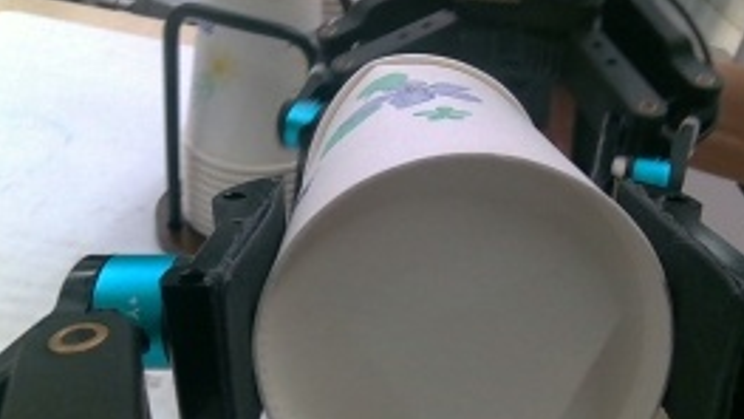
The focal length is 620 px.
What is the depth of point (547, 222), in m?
0.079
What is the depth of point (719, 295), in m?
0.078
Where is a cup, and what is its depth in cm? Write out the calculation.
Position in the image: (459, 346)
Opposite edges: (281, 246), (667, 375)
Size in pixels = sqrt((667 - 281)^2 + (375 - 246)^2) = 407 px
True size ≈ 5.4 cm
Distance from the camera = focal length * true size / size in pixels = 620 * 5.4 / 407 = 8.2 cm
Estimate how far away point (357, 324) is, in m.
0.082
